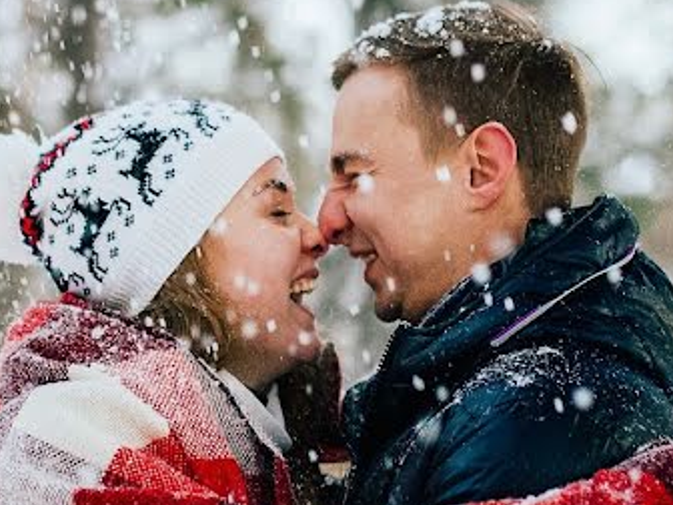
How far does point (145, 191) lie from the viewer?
1.94 m

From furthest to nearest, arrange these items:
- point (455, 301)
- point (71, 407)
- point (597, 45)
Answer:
1. point (597, 45)
2. point (455, 301)
3. point (71, 407)

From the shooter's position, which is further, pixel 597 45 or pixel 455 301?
pixel 597 45

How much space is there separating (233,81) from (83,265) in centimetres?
357

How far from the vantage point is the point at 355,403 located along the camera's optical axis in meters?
1.89

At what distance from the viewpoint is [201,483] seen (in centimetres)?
157

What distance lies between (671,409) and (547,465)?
26 cm

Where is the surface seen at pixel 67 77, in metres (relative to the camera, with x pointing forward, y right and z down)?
(4.38, -1.13, -0.74)

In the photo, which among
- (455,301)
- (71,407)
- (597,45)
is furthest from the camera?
(597,45)

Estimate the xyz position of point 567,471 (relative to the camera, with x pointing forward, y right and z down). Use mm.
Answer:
(1518, 305, 297)

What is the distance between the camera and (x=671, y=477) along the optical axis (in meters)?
1.41

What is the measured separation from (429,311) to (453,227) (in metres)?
0.16

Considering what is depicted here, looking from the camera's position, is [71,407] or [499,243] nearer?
[71,407]

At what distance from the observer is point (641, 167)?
880 centimetres

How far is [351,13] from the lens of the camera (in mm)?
5422

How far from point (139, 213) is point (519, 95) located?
72cm

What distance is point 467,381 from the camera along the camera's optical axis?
1.65 m

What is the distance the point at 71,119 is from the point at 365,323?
7.24 feet

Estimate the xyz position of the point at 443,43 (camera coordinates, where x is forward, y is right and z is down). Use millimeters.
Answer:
(1989, 184, -375)

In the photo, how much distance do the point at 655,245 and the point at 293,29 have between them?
6153 millimetres

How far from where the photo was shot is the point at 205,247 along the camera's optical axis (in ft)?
6.56

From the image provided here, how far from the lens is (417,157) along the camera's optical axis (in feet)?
6.50

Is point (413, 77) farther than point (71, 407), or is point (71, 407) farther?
point (413, 77)
